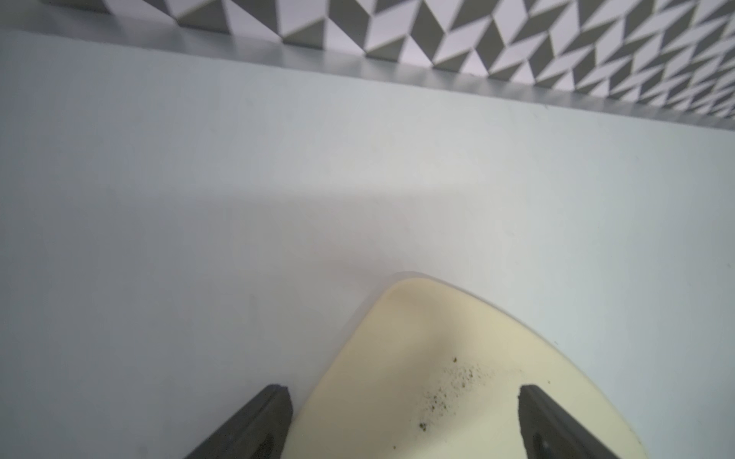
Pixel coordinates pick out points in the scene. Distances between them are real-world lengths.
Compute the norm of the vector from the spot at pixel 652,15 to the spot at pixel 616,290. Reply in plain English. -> Around 20.5cm.
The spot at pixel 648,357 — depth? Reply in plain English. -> About 17.7cm from the camera.
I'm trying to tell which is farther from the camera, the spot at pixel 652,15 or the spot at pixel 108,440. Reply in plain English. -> The spot at pixel 652,15, it's more distant.
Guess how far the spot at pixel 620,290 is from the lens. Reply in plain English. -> 18.5cm or so.
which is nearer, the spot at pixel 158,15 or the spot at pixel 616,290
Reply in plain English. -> The spot at pixel 158,15 is in front.
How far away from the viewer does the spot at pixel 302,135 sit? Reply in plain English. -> I'd estimate 13.2cm.
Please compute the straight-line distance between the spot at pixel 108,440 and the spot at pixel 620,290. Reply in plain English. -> Best guess: 28.1cm.
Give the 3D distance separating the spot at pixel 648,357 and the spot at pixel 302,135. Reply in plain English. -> It's about 26.4cm.
